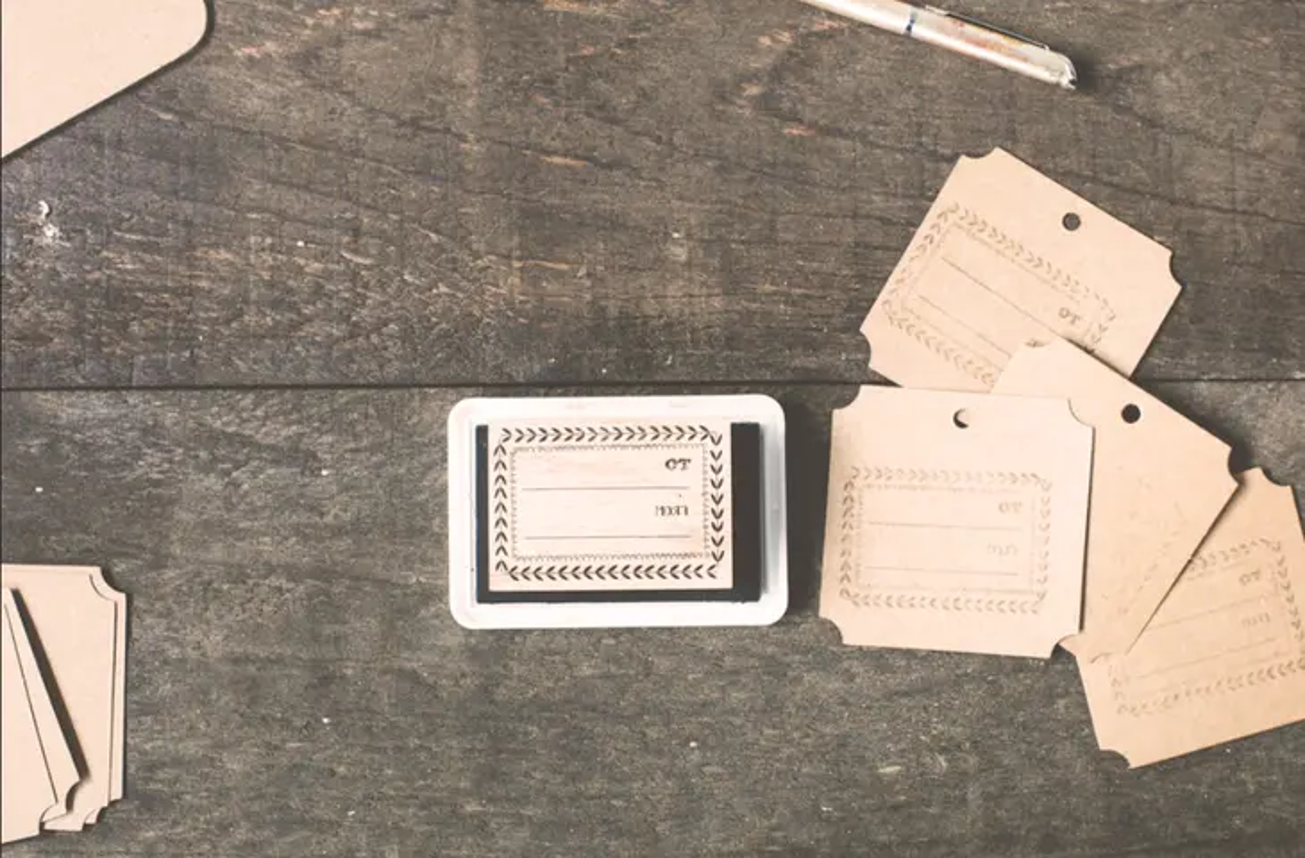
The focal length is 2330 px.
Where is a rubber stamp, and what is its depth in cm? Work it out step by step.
Pixel: (617, 513)
Opposite edges: (449, 510), (782, 513)
Apparent size = √((782 - 449)² + (513 - 510)²) = 333 px
True size ≈ 9.8 cm
Distance from the camera = focal length · true size / apparent size = 2330 · 9.8 / 333 = 68.6 cm
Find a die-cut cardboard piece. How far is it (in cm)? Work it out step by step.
Pixel: (1130, 490)
Opposite edges: (1087, 354), (1148, 619)
Apparent size = √((1148 - 1087)² + (619 - 354)²) = 272 px
True size ≈ 8.1 cm
Distance from the camera = focal length · true size / apparent size = 2330 · 8.1 / 272 = 69.4 cm
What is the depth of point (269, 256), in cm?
69.9
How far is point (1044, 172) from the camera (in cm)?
69.9
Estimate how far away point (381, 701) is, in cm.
69.8
